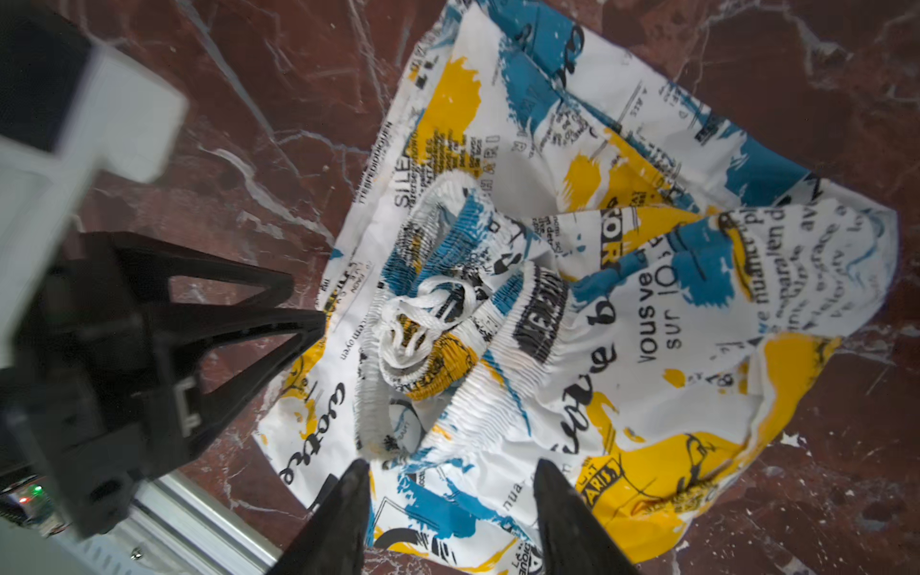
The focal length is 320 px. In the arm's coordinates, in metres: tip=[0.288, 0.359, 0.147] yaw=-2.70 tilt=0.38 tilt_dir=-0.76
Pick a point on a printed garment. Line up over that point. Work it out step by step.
Printed garment: at (622, 308)
Spot straight below the gripper: (461, 392)
Offset right in the picture ≈ 0.068 m
Offset up in the picture ≈ 0.036 m
Picture right, in the arm's axes = (cos(yaw), sin(yaw)) = (cos(-2.70), sin(-2.70)) = (-0.904, -0.427)
Picture up, in the arm's axes = (-sin(yaw), cos(yaw)) = (0.427, -0.904)
Move = offset right × picture right + offset up × picture up = 0.068 × (-0.904, -0.427) + 0.036 × (0.427, -0.904) = (-0.046, -0.062) m
New position = tip + move = (0.288, 0.359) + (-0.046, -0.062) = (0.242, 0.297) m
Distance to move = √((-0.046)² + (-0.062)²) = 0.077 m
Lined up already (within 0.02 m)? 0.077 ≥ 0.02, so no
